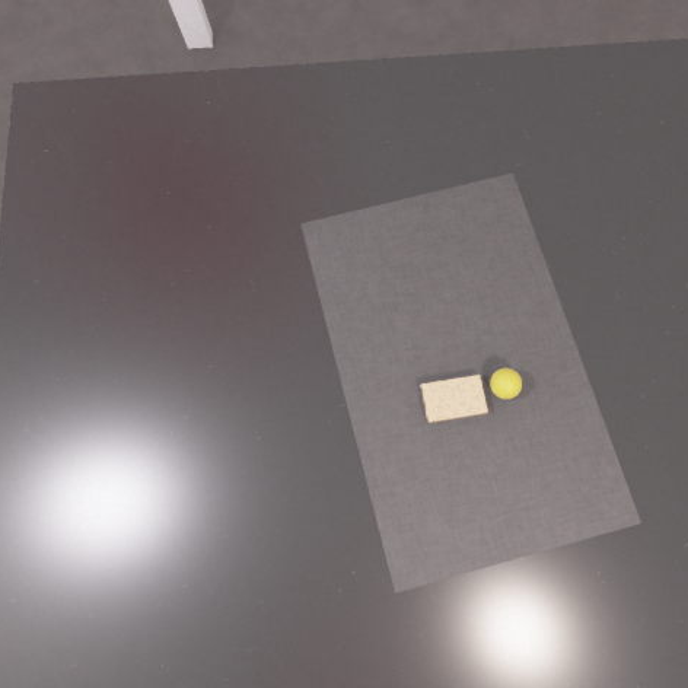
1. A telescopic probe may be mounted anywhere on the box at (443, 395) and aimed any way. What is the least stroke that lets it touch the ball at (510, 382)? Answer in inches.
0.4
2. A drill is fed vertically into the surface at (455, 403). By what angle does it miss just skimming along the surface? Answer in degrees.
90
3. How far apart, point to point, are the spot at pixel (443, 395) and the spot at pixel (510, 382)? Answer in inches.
3.4
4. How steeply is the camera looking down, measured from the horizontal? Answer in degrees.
75
